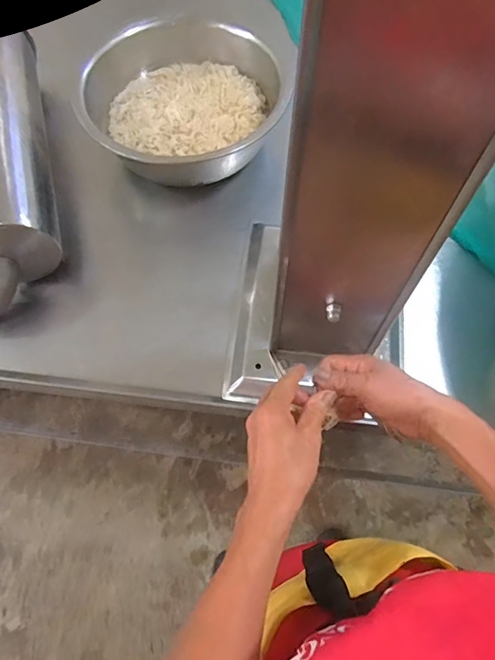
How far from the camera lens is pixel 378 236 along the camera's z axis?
0.561 meters

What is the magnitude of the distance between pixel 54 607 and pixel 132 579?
0.700 feet

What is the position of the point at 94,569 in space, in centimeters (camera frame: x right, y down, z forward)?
(-41.5, 64.9, 121.2)

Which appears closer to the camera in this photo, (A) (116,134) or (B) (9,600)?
(A) (116,134)

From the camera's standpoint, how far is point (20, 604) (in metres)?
1.188

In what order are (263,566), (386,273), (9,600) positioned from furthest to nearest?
(9,600) > (386,273) > (263,566)

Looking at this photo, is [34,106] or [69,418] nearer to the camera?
[34,106]

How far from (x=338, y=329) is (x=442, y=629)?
397mm

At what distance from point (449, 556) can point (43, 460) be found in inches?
47.52

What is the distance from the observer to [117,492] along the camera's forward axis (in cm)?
129.0

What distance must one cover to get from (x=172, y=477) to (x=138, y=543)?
0.196m

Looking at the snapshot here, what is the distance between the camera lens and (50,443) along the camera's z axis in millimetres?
1356

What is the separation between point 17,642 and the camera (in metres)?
1.146

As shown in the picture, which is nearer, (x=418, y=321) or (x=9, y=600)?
(x=418, y=321)

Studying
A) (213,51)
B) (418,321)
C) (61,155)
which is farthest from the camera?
(61,155)

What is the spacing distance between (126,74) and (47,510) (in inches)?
45.31

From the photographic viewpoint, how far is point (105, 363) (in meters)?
0.669

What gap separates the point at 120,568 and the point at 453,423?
43.66 inches

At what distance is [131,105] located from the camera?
77.5 cm

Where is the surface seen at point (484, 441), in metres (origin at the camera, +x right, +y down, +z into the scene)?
(0.215, 0.101, 0.405)

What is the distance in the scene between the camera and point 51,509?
1.285m

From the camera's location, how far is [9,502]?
1299mm

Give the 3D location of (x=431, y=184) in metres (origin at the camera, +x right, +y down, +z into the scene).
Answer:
(0.215, -0.171, 0.522)
